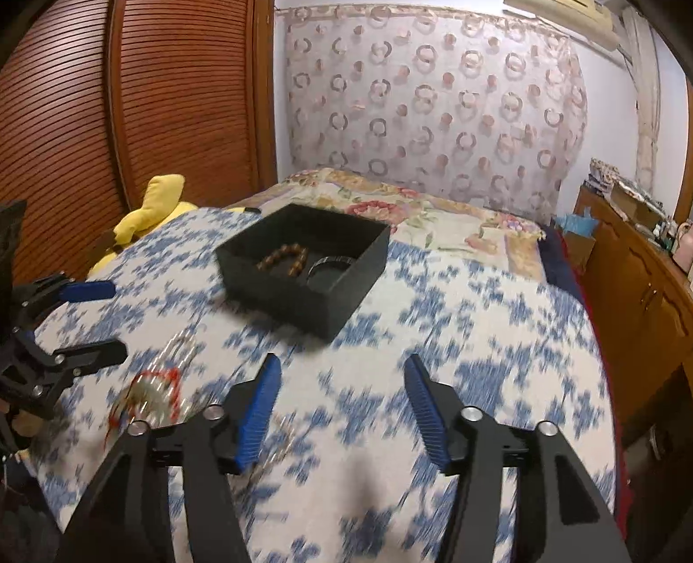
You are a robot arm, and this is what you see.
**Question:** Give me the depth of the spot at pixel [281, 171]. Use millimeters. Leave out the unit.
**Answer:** 2234

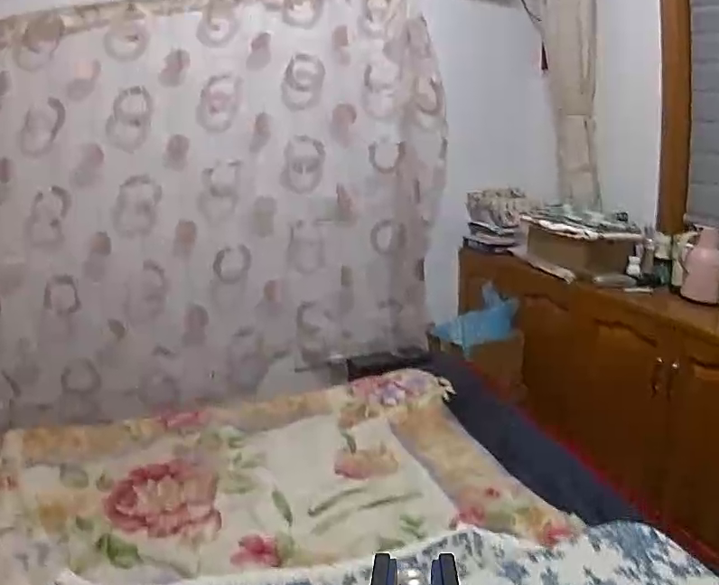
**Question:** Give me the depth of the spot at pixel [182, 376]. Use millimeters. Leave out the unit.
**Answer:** 2074

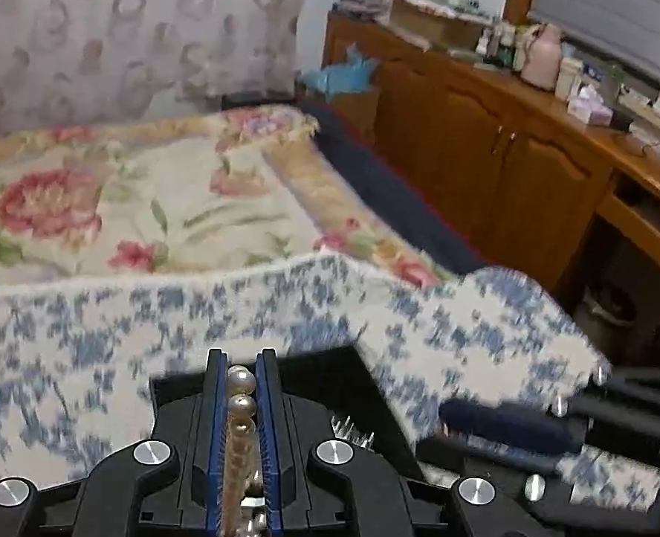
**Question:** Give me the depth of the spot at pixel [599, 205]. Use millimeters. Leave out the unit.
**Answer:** 1184

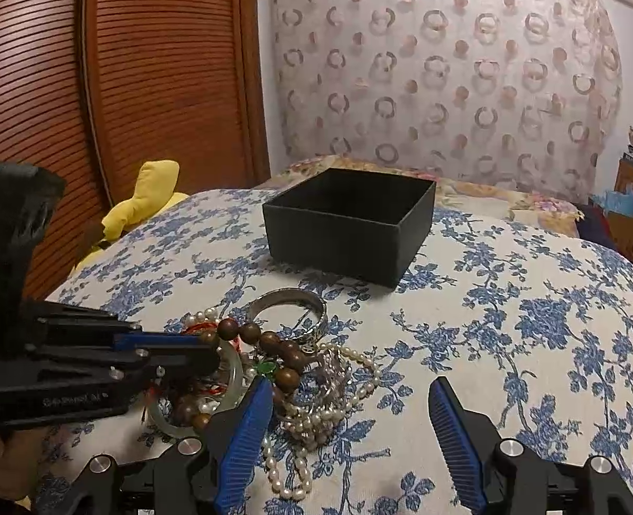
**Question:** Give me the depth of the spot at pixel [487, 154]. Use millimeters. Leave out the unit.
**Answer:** 1807

